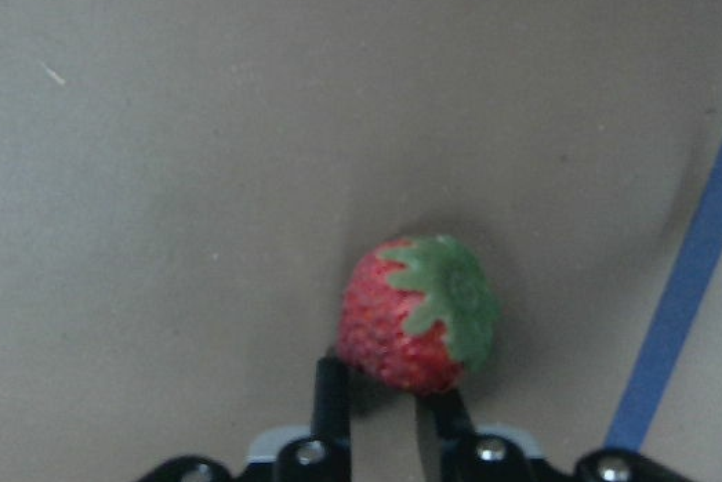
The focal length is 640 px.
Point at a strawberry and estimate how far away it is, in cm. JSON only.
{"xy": [421, 311], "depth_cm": 13.1}
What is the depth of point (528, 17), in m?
0.134
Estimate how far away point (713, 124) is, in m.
0.142
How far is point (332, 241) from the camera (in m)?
0.146
